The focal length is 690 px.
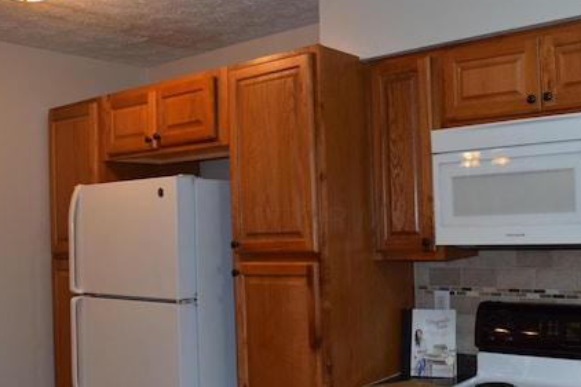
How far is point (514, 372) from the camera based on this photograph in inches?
99.3

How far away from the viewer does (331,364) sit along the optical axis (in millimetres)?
2437

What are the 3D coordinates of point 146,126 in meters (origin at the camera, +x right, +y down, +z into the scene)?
(-0.64, -0.30, 3.13)

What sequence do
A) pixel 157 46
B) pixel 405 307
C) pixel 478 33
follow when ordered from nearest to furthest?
1. pixel 478 33
2. pixel 405 307
3. pixel 157 46

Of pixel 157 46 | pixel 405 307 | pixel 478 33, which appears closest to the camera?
pixel 478 33

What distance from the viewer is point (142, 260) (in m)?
2.84

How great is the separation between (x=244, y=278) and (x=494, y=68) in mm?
1218

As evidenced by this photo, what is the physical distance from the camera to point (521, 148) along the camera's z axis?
89.1 inches

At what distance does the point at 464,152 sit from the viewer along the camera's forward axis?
7.84 feet

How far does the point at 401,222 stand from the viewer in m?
2.58

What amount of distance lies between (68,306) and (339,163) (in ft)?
5.69

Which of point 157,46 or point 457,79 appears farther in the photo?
point 157,46

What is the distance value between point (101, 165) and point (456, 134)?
178cm

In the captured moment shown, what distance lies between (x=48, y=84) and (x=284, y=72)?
167cm

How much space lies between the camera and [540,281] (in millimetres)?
2563

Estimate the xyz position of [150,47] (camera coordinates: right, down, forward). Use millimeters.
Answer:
(-725, -759, 3683)

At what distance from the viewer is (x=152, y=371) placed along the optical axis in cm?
277

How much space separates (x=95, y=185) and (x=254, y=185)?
854mm

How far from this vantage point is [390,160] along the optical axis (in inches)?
103

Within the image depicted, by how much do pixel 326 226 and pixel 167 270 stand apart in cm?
70

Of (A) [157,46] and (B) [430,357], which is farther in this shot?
(A) [157,46]

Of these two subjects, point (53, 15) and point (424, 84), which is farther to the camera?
point (53, 15)

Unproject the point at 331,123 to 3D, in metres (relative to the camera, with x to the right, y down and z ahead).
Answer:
(0.15, -0.25, 2.49)
